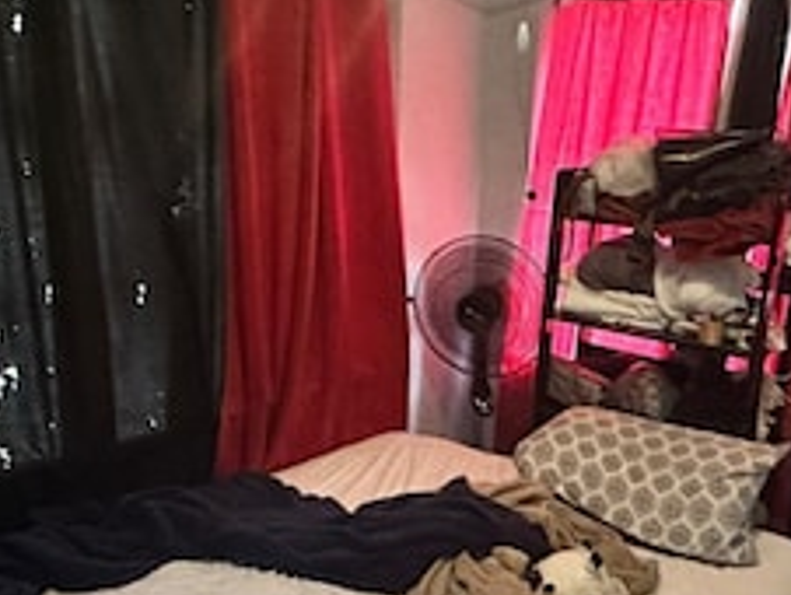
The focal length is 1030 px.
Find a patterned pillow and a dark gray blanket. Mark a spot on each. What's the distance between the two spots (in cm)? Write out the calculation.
Patterned pillow: pixel (656, 481), depth ≈ 237.4 cm
Dark gray blanket: pixel (239, 537), depth ≈ 219.6 cm
Offset in the image plane ≈ 93.0 cm
Depth offset = 237.4 − 219.6 = 17.8 cm
Straight-line distance = √(offset in the image plane² + depth offset²) = √(93.0² + 17.8²) = 94.7 cm
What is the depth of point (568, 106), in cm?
330.3
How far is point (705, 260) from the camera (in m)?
2.63
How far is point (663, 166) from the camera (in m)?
2.61
